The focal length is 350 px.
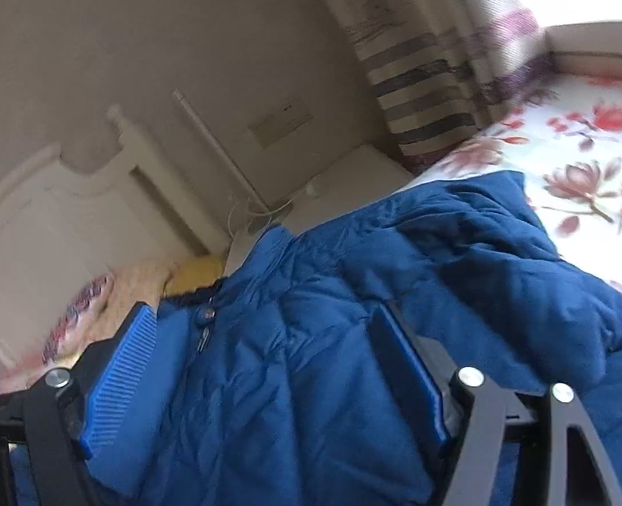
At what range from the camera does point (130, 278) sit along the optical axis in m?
1.03

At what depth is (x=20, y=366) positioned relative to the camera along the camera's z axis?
118.8cm

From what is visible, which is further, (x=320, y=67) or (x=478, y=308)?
(x=320, y=67)

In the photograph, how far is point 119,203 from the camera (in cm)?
101.6

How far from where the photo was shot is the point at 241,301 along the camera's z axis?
0.32 m

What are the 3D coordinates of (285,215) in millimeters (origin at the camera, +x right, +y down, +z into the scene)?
(-69, -102, 953)

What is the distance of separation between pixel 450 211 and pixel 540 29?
31.5 cm

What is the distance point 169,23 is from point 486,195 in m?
1.02

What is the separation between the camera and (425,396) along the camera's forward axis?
2.95 inches

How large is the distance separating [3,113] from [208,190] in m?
0.86

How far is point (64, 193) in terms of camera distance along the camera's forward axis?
3.197 feet

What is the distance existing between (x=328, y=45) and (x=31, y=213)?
1.19 meters

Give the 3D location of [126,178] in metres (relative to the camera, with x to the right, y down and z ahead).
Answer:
(-0.577, -0.226, 0.982)

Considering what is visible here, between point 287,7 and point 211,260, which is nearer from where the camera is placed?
point 287,7

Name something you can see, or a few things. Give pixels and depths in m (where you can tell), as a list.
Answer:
- striped curtain [425, 92]: 0.668 m
- floral sheet [619, 183]
- blue quilted puffer jacket [323, 355]
- snap button [207, 313]: 0.335 m
- white headboard [49, 206]: 0.987 m

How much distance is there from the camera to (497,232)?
164 mm

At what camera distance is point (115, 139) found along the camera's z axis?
942 millimetres

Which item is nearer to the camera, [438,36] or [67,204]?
[438,36]
